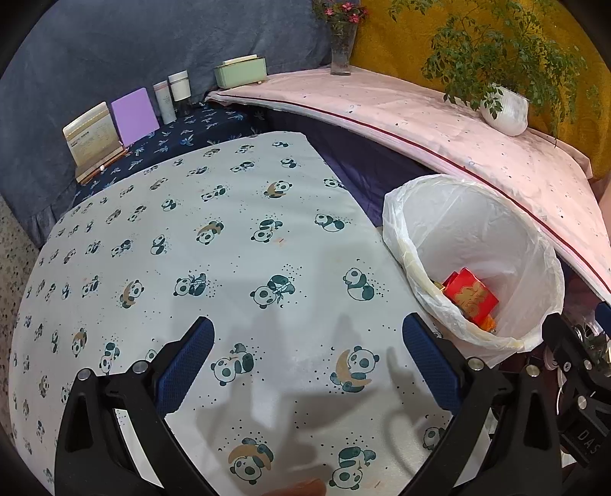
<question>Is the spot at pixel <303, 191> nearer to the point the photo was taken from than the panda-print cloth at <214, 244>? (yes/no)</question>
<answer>no</answer>
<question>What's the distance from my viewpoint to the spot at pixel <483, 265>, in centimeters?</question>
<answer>31.3 centimeters</answer>
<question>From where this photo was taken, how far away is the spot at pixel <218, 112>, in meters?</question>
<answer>0.720 meters</answer>
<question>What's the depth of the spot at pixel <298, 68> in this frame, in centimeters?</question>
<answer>92.4 centimeters</answer>
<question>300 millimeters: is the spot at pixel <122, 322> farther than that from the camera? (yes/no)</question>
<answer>no</answer>
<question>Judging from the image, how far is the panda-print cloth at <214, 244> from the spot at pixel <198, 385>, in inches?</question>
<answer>5.6 inches</answer>
